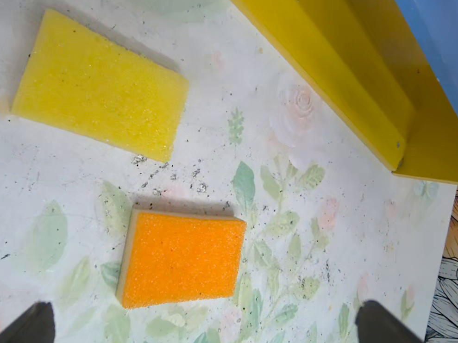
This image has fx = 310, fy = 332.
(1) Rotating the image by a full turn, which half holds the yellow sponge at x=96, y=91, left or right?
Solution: left
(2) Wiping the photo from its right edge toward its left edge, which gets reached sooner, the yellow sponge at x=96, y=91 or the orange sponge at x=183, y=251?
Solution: the orange sponge
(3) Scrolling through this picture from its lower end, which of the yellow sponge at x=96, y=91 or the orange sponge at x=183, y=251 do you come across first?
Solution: the orange sponge
